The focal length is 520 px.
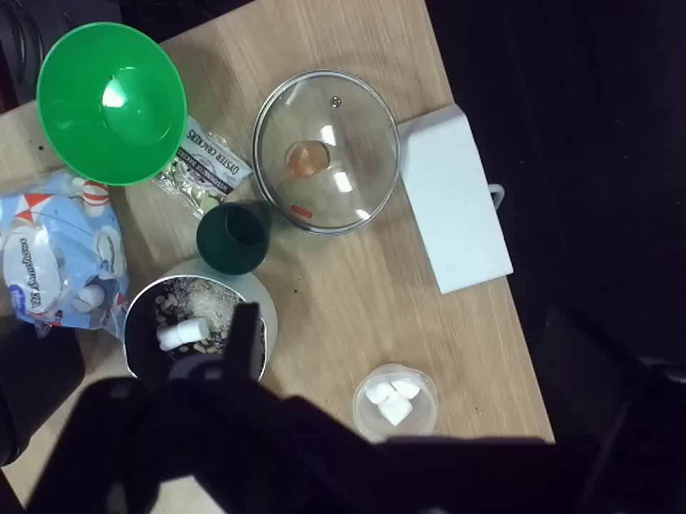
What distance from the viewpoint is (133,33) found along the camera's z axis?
1.653 feet

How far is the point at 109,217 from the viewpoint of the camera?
59.3cm

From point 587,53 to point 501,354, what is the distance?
0.94 metres

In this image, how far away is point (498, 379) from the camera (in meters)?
0.66

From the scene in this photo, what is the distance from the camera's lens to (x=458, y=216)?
0.54 metres

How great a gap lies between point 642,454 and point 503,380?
1.966ft

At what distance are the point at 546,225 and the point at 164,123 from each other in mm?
1078

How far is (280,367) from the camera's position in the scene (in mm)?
660

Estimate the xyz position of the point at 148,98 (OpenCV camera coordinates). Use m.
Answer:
(-0.218, -0.178, 0.575)

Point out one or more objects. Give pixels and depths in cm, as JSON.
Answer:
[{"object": "marshmallow bag", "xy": [58, 249], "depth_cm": 56.1}]

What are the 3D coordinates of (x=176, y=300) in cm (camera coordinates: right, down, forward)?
(-20.3, 5.3, 62.4)

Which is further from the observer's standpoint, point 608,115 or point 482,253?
point 608,115

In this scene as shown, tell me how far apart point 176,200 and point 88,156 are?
104mm

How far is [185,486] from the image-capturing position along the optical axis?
0.71 m

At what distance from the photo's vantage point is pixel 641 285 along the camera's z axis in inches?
55.63

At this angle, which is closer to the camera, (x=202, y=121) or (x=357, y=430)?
(x=202, y=121)

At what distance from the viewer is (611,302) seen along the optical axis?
1.43m
